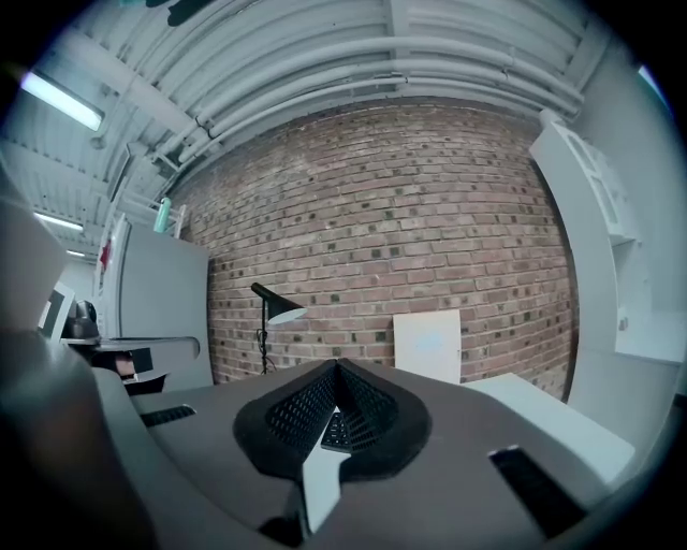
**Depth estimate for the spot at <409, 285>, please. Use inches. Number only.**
25.4

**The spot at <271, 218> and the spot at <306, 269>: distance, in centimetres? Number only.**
38.2

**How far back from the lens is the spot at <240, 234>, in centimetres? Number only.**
88.4

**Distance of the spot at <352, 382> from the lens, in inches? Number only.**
3.4

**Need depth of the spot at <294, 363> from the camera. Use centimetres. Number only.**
71.1

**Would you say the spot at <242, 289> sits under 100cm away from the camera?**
Yes

